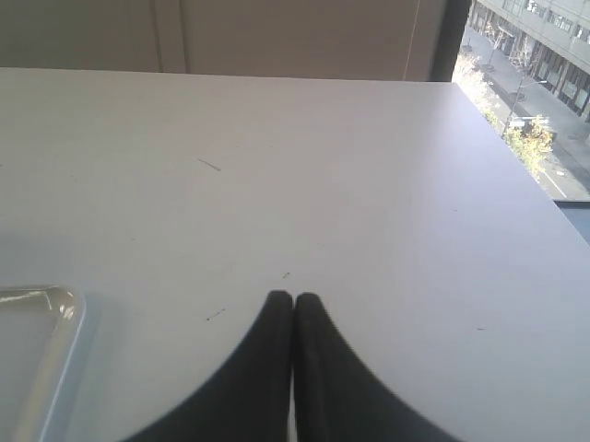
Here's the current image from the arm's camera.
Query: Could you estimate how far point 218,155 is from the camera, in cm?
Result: approximately 47.9 cm
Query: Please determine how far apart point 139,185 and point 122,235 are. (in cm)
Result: approximately 7.2 cm
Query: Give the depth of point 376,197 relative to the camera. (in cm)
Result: approximately 42.3 cm
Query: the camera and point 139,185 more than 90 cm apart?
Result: no
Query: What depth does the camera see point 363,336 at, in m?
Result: approximately 0.295 m
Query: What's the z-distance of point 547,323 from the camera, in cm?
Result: approximately 30.7 cm
